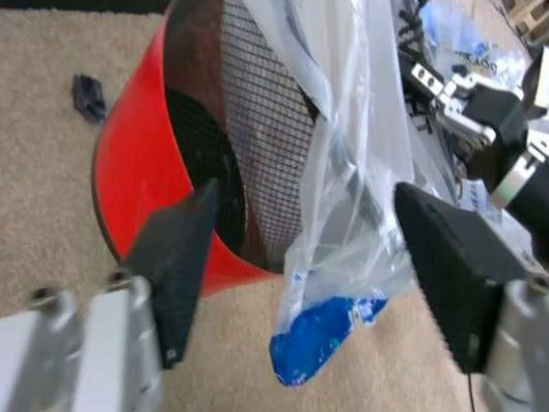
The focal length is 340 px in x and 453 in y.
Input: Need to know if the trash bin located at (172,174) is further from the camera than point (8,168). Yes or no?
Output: No
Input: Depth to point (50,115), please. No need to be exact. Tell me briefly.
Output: The depth is 0.45 m.
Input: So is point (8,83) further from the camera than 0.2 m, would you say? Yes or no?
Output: Yes
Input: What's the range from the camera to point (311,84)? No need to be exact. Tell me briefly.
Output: 0.14 m, roughly.
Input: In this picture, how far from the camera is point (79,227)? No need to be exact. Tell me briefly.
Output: Roughly 0.43 m.
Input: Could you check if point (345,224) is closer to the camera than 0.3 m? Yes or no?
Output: Yes
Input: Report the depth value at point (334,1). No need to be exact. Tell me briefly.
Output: About 0.14 m from the camera.
